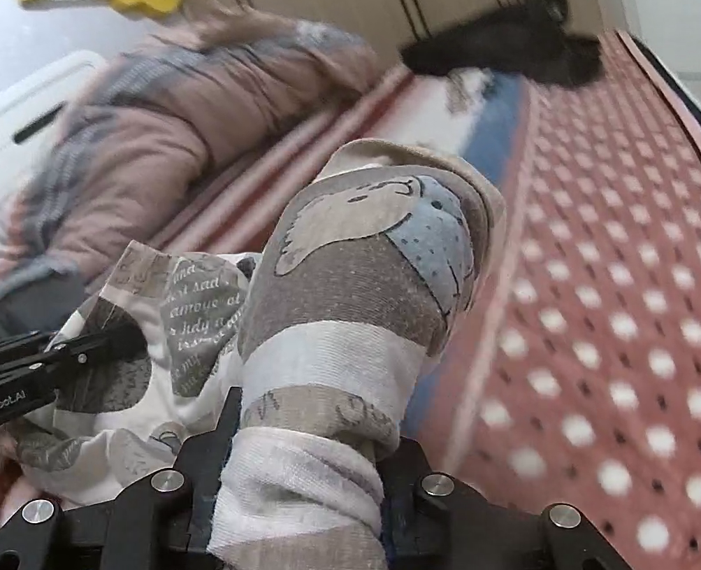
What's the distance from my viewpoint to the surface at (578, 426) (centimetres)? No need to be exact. 24 centimetres from the camera.
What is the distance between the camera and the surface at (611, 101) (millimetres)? Approximately 574 millimetres.
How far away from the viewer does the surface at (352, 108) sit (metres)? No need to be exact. About 1.00 metres.
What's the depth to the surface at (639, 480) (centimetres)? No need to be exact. Its depth is about 19 centimetres.
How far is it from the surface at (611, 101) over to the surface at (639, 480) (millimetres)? Roughly 623 millimetres in a straight line.
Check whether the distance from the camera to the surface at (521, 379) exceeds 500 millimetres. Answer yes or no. No.
